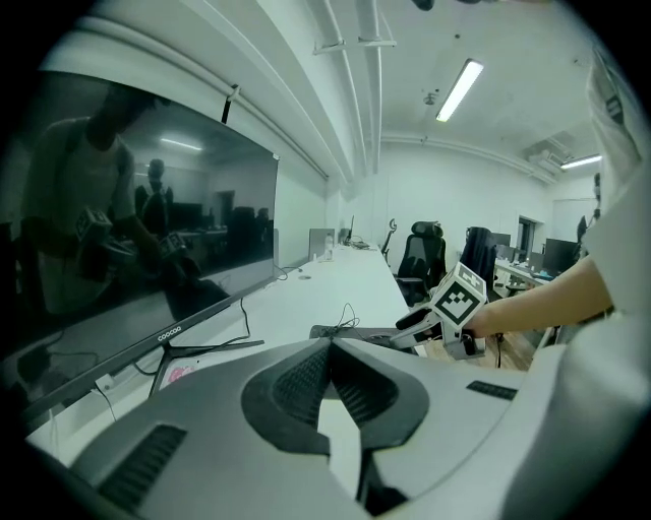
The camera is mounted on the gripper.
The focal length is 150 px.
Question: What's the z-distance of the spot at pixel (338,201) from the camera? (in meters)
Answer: roughly 2.20 m

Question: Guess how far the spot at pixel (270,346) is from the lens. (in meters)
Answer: roughly 0.32 m

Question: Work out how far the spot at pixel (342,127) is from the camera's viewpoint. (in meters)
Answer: roughly 1.47 m

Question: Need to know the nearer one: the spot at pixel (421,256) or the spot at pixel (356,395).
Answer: the spot at pixel (356,395)

